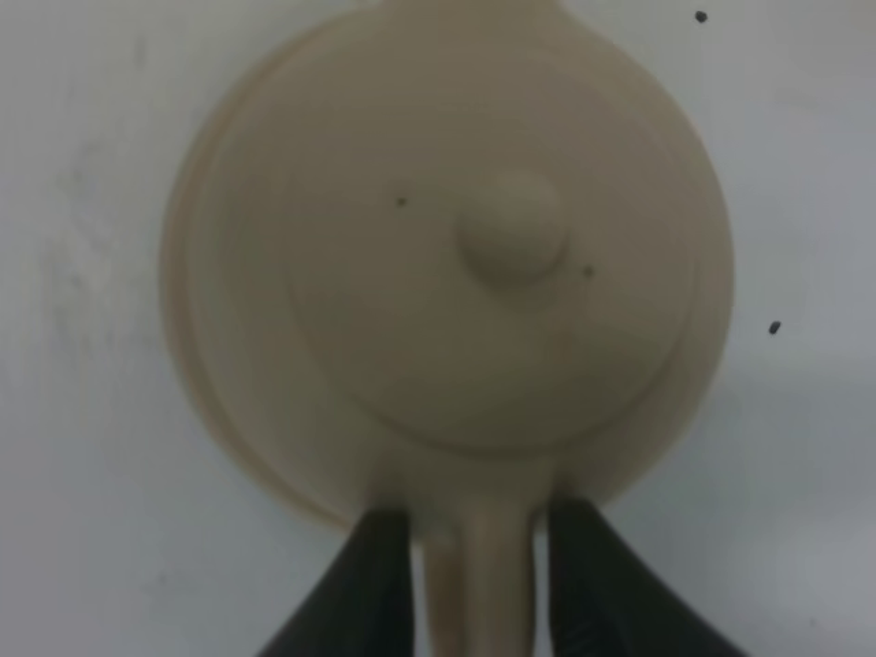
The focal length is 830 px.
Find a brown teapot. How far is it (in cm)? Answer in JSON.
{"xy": [452, 260], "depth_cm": 16.3}
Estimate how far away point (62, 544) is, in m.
0.168
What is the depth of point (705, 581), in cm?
19.1
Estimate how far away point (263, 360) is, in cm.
16.1
